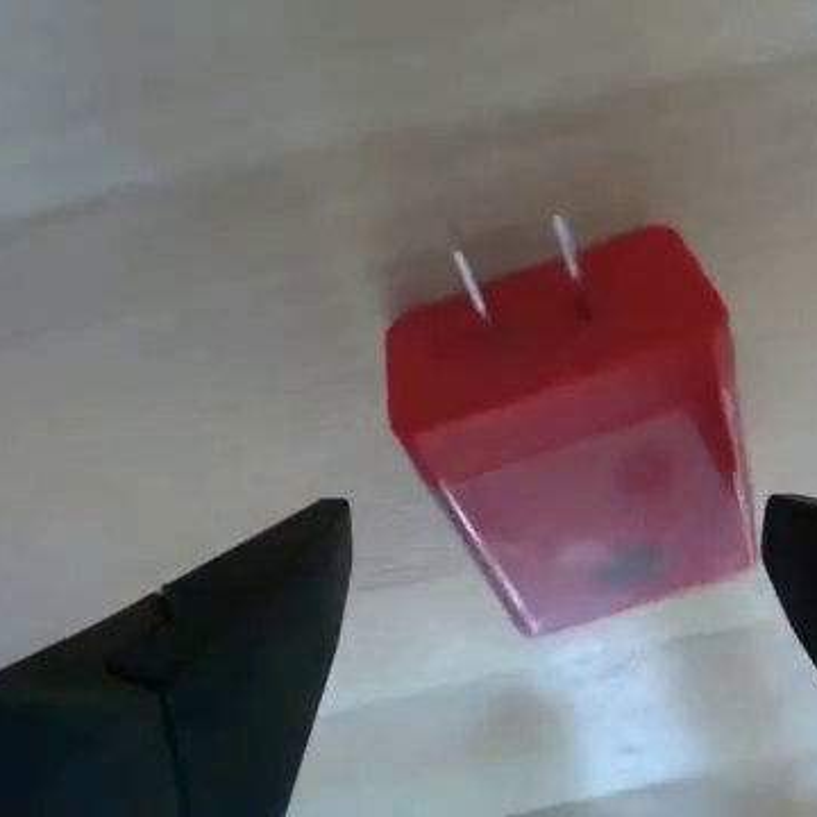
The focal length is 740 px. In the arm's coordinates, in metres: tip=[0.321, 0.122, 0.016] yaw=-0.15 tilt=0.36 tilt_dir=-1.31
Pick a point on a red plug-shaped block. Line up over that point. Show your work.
Red plug-shaped block: at (559, 375)
Spot straight below the gripper: (571, 532)
Gap right in the image ≈ -0.003 m
Gap up in the image ≈ 0.027 m
Image right, in the arm's axes = (cos(yaw), sin(yaw)) = (cos(-0.15), sin(-0.15)) = (0.989, -0.149)
Image up, in the arm's axes = (-sin(yaw), cos(yaw)) = (0.149, 0.989)
Move = gap right × image right + gap up × image up = -0.003 × (0.989, -0.149) + 0.027 × (0.149, 0.989) = (0.001, 0.027) m
Target = tip + move = (0.321, 0.122) + (0.001, 0.027) = (0.322, 0.149) m
Distance to move = √(0.001² + 0.027²) = 0.027 m
Lined up already (within 0.02 m)? 0.027 ≥ 0.02, so no
